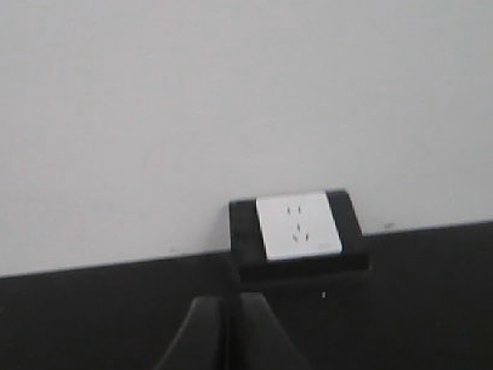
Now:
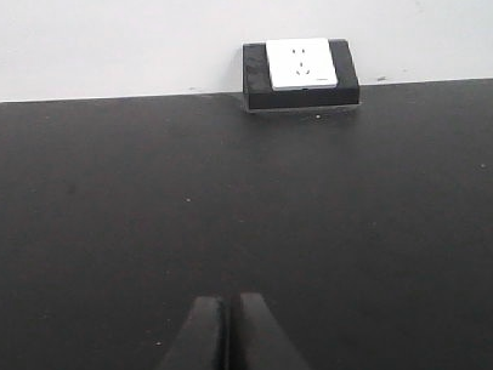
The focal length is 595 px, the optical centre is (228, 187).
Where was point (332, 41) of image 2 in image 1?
[330, 194]
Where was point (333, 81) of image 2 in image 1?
[337, 247]
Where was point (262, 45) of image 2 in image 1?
[252, 203]
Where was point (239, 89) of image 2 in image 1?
[227, 249]
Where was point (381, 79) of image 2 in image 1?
[389, 226]
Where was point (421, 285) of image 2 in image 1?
out of view
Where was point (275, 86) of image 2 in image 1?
[269, 258]
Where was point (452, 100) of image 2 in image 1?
[476, 260]
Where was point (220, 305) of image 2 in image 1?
on the gripper
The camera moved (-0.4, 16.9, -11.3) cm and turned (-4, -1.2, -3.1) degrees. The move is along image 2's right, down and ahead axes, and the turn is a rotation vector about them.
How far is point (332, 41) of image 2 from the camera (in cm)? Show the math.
Match in image 1: (330, 194)
Lens distortion: small
Without the rotation = (330, 194) rotated by (4, 1.2, 3.1) degrees = (344, 158)
Parallax in y = 158 - 41 = 117 px
Pixels from centre = 158 - 187 = -29 px
Depth = (focal length × move down - pixels from centre × move ahead) / parallax = (595 × 16.9 - (-29) × (-11.3)) / 117 = (10055.5 - 327.7) / 117 = 9727.8 / 117 = 83.1 cm
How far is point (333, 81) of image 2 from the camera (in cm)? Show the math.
Match in image 1: (337, 247)
Lens distortion: small
Without the rotation = (337, 247) rotated by (4, 1.2, 3.1) degrees = (347, 212)
Parallax in y = 212 - 81 = 131 px
Pixels from centre = 212 - 187 = 25 px
Depth = (focal length × move down - pixels from centre × move ahead) / parallax = (595 × 16.9 - 25 × (-11.3)) / 131 = (10055.5 - (-282.5)) / 131 = 10338 / 131 = 78.9 cm
